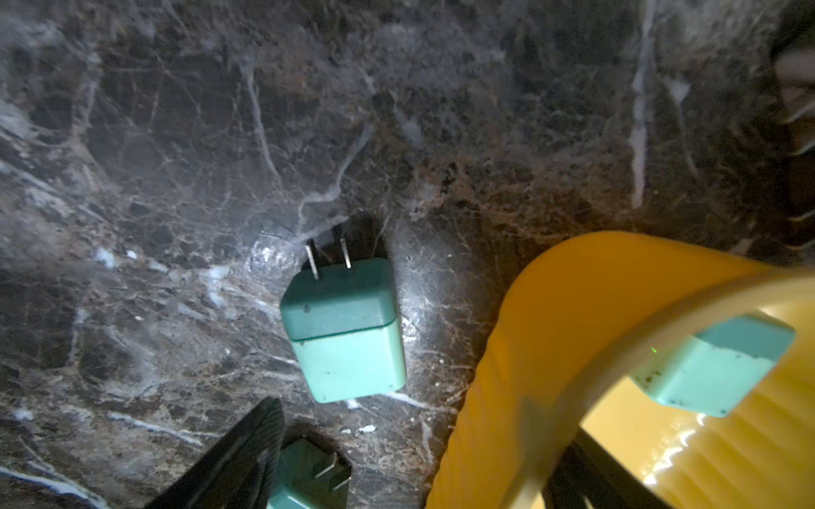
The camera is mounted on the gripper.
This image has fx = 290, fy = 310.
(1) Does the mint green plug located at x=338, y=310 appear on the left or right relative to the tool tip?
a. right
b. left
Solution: b.
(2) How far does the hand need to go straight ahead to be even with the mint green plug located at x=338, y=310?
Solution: 15 millimeters.
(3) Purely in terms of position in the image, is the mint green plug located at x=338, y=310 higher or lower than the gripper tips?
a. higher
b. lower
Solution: a.
